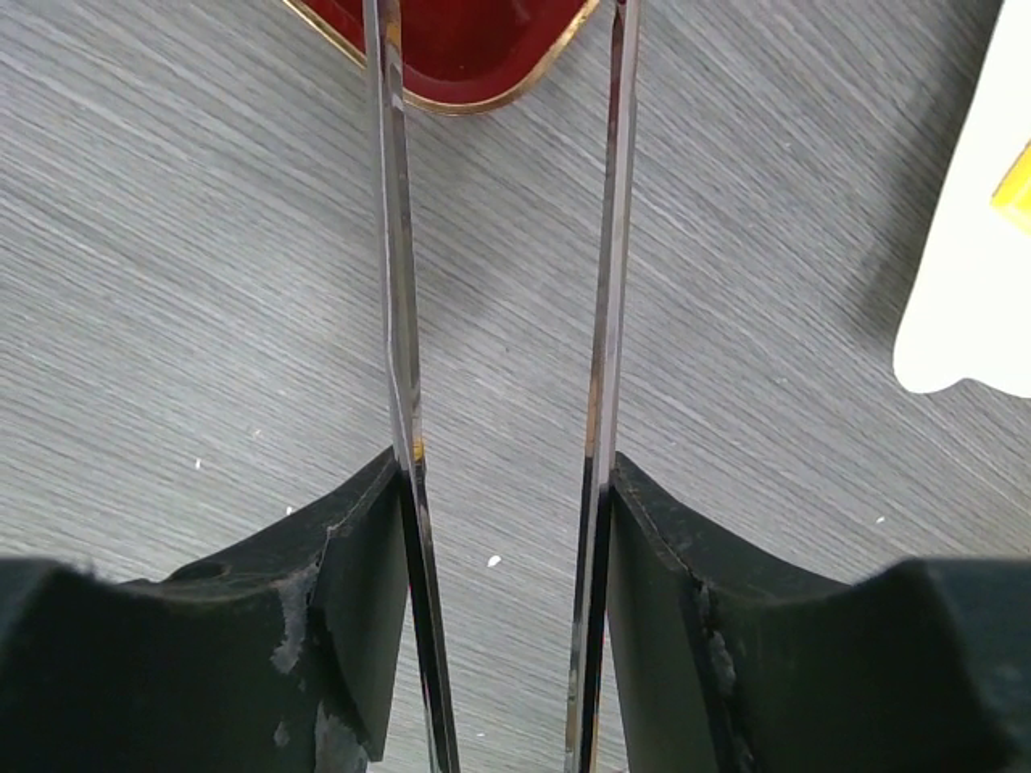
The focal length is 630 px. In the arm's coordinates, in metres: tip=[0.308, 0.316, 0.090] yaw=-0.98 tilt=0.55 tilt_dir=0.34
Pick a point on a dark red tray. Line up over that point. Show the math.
Dark red tray: pixel (474, 52)
Spot straight below the gripper: (476, 367)
Error right in the picture ≈ 0.000 m
Error up in the picture ≈ 0.097 m
Picture right, in the arm's axes = (cos(yaw), sin(yaw)) = (cos(-0.98), sin(-0.98)) = (0.557, -0.830)
Picture up, in the arm's axes = (-sin(yaw), cos(yaw)) = (0.830, 0.557)
Move = error right × picture right + error up × picture up = 0.000 × (0.557, -0.830) + 0.097 × (0.830, 0.557) = (0.081, 0.054) m
Target = tip + move = (0.308, 0.316) + (0.081, 0.054) = (0.389, 0.370) m
Distance to move = √(0.081² + 0.054²) = 0.097 m
Lined up already (within 0.02 m)? 0.097 ≥ 0.02, so no
